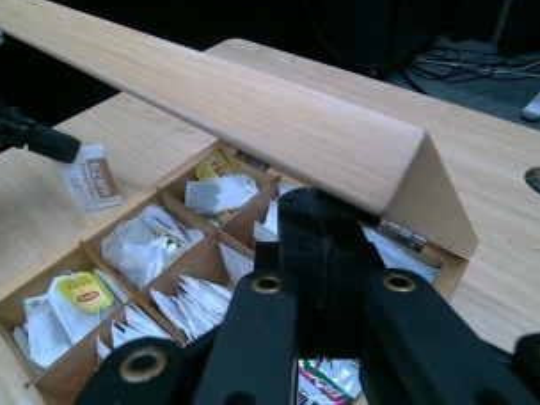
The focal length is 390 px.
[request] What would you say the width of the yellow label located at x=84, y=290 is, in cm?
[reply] In reality, the yellow label located at x=84, y=290 is 2.3 cm wide.
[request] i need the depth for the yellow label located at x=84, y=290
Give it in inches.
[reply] The yellow label located at x=84, y=290 has a depth from the camera of 10.2 in.
